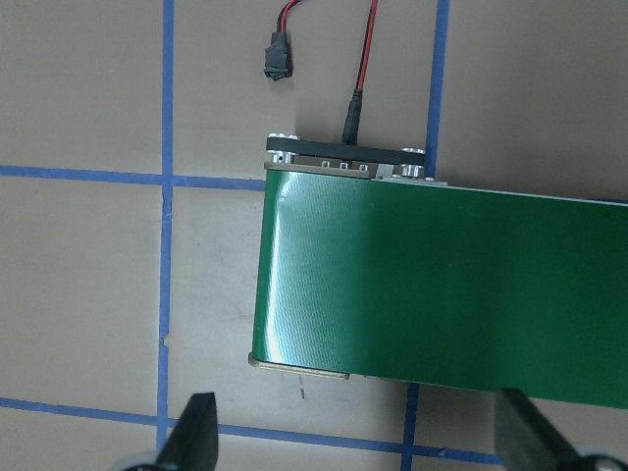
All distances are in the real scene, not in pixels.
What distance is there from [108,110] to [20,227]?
5.79 inches

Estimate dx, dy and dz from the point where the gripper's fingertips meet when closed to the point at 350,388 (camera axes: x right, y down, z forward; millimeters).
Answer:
(20, 84, 268)

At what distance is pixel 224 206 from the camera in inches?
16.59

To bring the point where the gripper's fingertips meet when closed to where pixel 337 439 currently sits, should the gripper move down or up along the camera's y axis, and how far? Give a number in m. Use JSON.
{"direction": "down", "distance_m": 0.135}

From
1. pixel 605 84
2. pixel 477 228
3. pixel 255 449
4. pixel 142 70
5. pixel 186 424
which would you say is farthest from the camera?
pixel 255 449

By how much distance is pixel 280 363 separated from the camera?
35.3 cm

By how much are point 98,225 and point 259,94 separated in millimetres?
198

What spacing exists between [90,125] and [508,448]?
43.1cm

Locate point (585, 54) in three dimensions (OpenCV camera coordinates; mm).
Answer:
(223, -152, 376)

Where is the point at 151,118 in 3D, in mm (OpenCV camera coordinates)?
(-152, -110, 419)

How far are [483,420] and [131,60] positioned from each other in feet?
1.512

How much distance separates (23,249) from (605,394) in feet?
1.721

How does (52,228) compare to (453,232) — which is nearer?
(453,232)

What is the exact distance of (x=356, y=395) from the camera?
1.406 ft

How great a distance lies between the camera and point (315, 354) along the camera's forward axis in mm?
350

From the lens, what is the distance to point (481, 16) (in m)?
0.381

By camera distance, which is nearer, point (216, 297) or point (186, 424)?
point (186, 424)

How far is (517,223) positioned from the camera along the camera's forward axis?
1.084 ft

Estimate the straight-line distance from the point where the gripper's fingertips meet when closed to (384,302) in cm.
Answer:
18.8

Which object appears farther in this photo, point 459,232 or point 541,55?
point 541,55

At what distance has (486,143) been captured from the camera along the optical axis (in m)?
0.392

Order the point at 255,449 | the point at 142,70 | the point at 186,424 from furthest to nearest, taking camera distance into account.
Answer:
the point at 255,449 > the point at 142,70 > the point at 186,424

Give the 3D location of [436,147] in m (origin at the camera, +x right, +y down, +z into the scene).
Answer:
(0.104, -0.078, 0.396)

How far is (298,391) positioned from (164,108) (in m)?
0.292

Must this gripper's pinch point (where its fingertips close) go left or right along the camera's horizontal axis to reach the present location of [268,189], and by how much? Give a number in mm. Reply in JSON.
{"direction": "left", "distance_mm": 49}

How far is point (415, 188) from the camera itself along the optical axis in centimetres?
33.4

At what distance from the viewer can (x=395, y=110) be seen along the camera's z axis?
396mm
